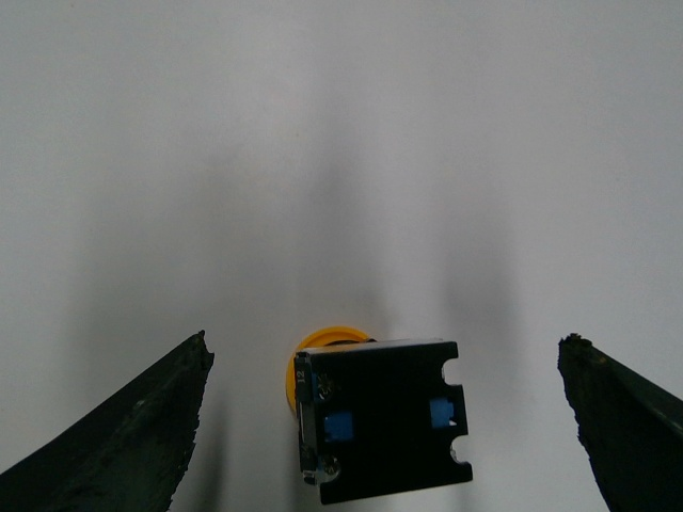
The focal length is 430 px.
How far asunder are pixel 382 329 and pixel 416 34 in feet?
0.449

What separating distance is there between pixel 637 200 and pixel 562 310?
71 millimetres

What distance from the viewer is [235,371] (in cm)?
15.2

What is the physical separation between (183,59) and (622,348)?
22.3cm

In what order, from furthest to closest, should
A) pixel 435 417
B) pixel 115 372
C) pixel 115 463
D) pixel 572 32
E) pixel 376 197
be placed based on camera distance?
pixel 572 32 → pixel 376 197 → pixel 115 372 → pixel 435 417 → pixel 115 463

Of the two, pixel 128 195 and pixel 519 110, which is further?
pixel 519 110

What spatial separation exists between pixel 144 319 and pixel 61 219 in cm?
4.8

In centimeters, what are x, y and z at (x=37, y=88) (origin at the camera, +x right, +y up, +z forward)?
(-11.6, 6.6, 16.1)

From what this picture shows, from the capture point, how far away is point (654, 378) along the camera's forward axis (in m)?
0.183

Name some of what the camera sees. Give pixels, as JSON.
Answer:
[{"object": "yellow button", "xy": [292, 386]}]

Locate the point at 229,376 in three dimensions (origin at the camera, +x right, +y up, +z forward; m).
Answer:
(-0.040, -0.040, 0.151)

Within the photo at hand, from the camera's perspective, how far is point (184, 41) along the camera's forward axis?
6.90 inches

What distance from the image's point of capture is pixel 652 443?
0.073 m

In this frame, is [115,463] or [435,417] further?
[435,417]

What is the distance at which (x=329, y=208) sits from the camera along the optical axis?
0.171m

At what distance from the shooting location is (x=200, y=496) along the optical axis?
5.55 inches

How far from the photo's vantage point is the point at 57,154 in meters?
0.157

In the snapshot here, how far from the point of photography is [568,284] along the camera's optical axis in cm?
18.5
